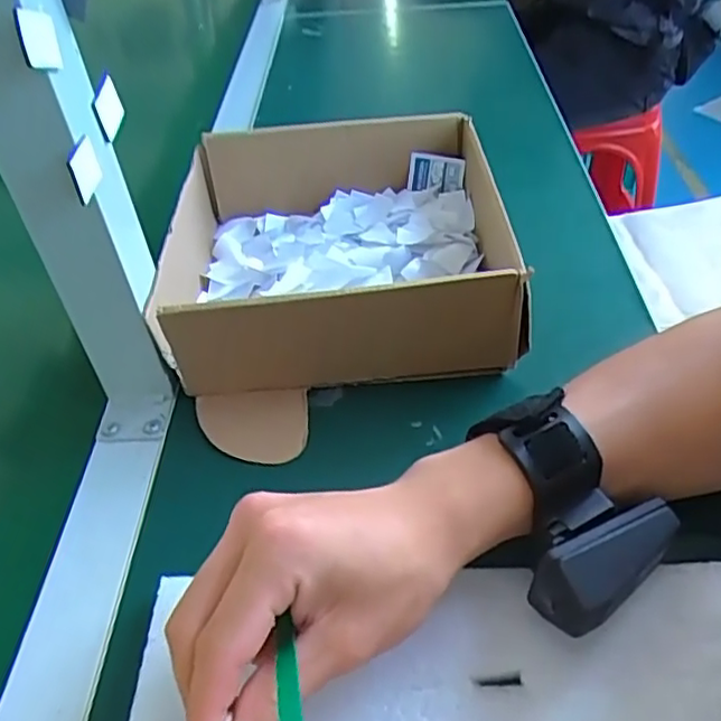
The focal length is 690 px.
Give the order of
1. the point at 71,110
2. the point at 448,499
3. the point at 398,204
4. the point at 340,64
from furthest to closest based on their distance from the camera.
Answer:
the point at 340,64
the point at 398,204
the point at 71,110
the point at 448,499

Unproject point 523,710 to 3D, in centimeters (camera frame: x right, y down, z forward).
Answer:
(6.4, 13.8, 27.2)

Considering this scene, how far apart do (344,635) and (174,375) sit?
0.715ft

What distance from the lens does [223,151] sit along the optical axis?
0.516 m

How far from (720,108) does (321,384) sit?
83.65 inches

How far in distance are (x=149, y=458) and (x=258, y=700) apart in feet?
0.628

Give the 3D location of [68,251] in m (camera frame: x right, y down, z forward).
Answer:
(-0.146, -0.055, 0.346)

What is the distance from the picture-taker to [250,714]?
0.224 metres

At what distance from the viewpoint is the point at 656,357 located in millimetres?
338

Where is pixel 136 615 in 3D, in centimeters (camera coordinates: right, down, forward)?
(-10.1, 11.4, 31.1)

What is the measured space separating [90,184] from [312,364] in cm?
15.0

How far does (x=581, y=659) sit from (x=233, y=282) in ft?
1.044

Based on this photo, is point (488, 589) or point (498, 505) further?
point (488, 589)

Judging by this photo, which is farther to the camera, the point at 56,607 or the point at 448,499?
the point at 56,607

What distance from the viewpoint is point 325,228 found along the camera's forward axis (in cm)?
51.6

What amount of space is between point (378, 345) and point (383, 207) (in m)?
0.165

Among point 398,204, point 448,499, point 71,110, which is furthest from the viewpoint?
point 398,204

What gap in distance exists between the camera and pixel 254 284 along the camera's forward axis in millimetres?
482

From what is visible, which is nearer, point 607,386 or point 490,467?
point 490,467

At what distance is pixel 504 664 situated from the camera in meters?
0.286

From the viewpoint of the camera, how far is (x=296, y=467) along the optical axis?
380 millimetres

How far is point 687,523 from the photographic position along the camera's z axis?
325 millimetres

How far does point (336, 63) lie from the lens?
1.075 metres
